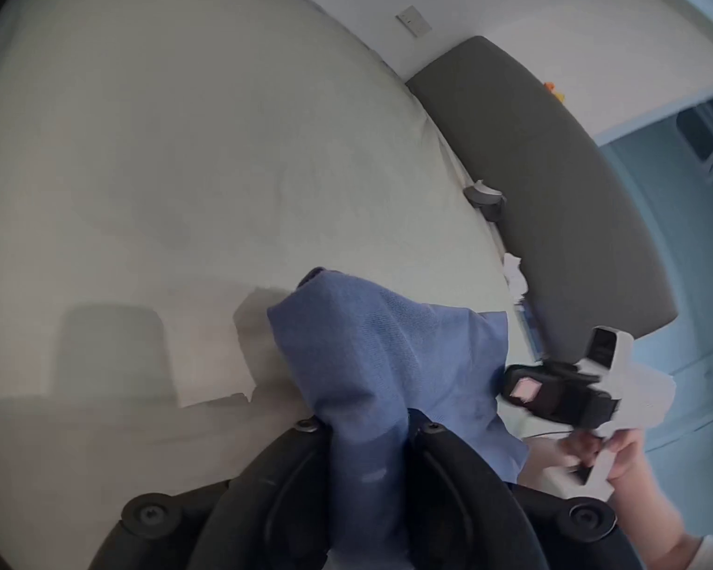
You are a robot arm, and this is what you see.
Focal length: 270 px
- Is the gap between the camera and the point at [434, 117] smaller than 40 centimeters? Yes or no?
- no
